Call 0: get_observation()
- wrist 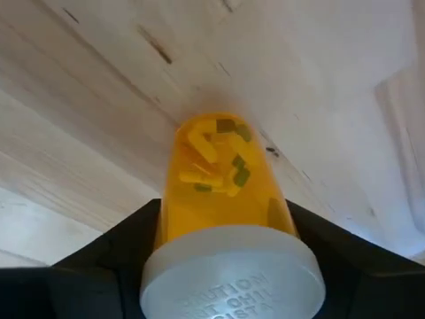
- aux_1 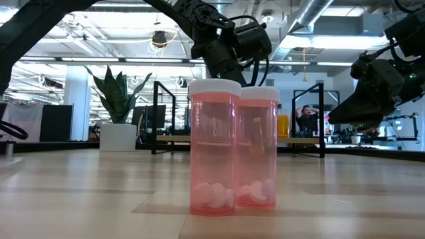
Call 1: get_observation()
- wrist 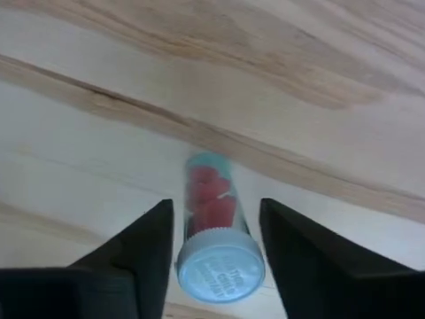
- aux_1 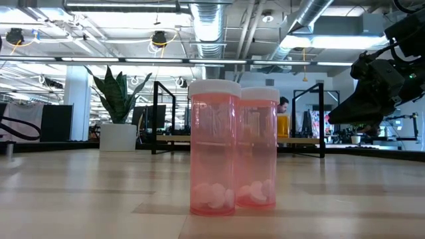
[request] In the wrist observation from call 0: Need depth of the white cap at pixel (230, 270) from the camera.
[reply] The camera is 6.2 centimeters from the white cap at pixel (230, 270).
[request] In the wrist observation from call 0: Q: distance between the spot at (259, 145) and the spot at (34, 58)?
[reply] Around 8.5 centimeters, point to point.
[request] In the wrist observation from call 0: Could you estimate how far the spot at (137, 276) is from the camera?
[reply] Its depth is about 6.7 centimeters.
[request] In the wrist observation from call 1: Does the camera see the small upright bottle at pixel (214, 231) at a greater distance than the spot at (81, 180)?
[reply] no
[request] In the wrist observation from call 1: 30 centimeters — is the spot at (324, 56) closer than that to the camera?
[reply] yes
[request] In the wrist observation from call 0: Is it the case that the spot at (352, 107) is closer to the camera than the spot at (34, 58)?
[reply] no
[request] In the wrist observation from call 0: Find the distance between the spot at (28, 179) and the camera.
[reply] It's about 12.3 centimeters away.
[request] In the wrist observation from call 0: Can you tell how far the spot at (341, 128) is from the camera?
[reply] The camera is 15.1 centimeters from the spot at (341, 128).
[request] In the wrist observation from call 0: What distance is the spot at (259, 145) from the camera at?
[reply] 11.3 centimeters, roughly.
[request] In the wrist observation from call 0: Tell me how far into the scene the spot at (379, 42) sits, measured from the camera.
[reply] Around 12.1 centimeters.
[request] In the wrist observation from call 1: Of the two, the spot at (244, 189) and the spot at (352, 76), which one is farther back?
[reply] The more distant is the spot at (244, 189).
